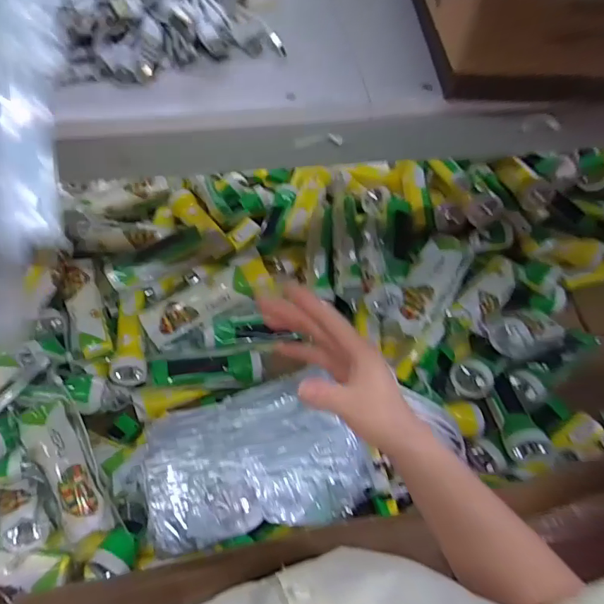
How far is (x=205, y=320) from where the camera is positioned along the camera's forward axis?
0.669 metres

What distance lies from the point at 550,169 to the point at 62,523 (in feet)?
2.883

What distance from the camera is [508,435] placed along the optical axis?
2.209 feet

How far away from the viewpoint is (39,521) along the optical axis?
0.511 meters

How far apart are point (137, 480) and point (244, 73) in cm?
50.0

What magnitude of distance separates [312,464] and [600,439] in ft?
1.396

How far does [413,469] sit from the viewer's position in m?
0.362

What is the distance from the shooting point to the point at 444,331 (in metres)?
0.716

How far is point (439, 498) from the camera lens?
365 millimetres

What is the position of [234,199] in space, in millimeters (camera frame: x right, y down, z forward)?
(-134, -193, 821)

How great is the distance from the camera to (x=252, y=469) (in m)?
0.555

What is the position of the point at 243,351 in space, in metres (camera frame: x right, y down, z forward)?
(-0.097, 0.075, 0.685)

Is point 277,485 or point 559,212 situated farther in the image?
point 559,212

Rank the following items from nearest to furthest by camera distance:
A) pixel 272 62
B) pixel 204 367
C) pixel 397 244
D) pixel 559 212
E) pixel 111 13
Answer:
1. pixel 111 13
2. pixel 272 62
3. pixel 204 367
4. pixel 397 244
5. pixel 559 212

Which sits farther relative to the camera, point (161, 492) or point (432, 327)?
point (432, 327)

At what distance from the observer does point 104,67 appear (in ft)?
0.990

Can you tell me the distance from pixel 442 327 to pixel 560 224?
1.237 ft

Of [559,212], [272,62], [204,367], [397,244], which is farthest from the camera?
[559,212]

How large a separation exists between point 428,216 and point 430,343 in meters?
0.230

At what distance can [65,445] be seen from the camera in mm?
522

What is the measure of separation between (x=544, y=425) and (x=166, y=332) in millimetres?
576

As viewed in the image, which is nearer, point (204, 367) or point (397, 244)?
point (204, 367)

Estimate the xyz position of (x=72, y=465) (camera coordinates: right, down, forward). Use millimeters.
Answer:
(-288, 203, 518)
